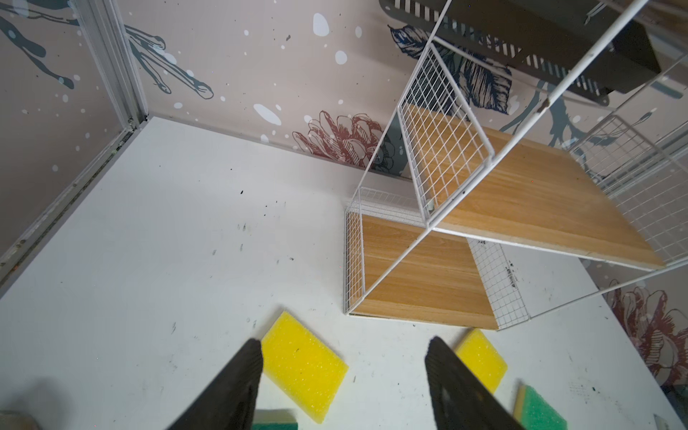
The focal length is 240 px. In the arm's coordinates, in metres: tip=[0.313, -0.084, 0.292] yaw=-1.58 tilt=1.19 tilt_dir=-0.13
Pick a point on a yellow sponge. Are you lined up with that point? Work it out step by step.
Yellow sponge: at (302, 364)
Spot straight below the gripper: (270, 406)
Error right in the image ~ 0.031 m
Error up in the image ~ 0.039 m
Image right, in the arm's axes = (cos(yaw), sin(yaw)) = (cos(-1.58), sin(-1.58)) = (-0.009, -1.000)
Image up, in the arm's axes = (-sin(yaw), cos(yaw)) = (1.000, -0.009)
Move = error right * image right + error up * image up = 0.031 * (-0.009, -1.000) + 0.039 * (1.000, -0.009) = (0.039, -0.031) m
Goal = tip + move = (0.313, -0.084) + (0.039, -0.031) = (0.352, -0.115) m
Length of the move = sqrt(0.039**2 + (-0.031)**2) = 0.050 m
Lined up (within 0.02 m)? 0.050 >= 0.02, so no
